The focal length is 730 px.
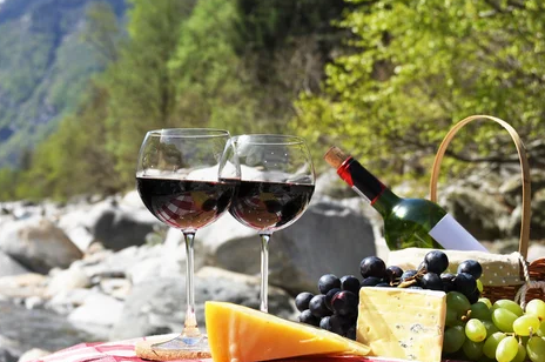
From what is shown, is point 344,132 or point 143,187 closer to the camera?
point 143,187

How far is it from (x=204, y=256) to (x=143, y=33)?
27187 millimetres

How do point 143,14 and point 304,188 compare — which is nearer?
point 304,188

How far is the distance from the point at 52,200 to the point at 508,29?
46.9m

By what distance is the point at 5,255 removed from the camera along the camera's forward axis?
14562 millimetres

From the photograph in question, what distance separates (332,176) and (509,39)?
6.07 meters

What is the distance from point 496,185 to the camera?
1375cm

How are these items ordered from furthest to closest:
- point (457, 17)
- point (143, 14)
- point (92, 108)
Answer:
point (92, 108) > point (143, 14) > point (457, 17)

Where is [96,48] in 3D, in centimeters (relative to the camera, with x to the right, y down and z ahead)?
(-867, -652, 3622)

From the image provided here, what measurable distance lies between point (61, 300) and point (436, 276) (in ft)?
34.5

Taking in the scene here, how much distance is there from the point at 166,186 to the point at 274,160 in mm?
306

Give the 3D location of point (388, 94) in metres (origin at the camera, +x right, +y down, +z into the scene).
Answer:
(1.32, -0.99, 8.44)

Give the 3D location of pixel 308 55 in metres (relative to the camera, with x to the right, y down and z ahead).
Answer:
(0.98, -3.44, 20.30)

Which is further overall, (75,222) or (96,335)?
(75,222)

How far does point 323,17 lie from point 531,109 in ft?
47.3

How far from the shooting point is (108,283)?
491 inches

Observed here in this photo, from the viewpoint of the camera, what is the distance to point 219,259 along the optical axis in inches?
294

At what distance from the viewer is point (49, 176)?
4749cm

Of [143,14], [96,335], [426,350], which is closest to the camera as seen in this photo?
[426,350]

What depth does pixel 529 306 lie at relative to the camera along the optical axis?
1683mm

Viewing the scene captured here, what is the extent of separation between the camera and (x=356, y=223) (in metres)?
7.80

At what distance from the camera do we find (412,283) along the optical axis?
1.73 meters

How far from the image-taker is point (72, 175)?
4288 cm
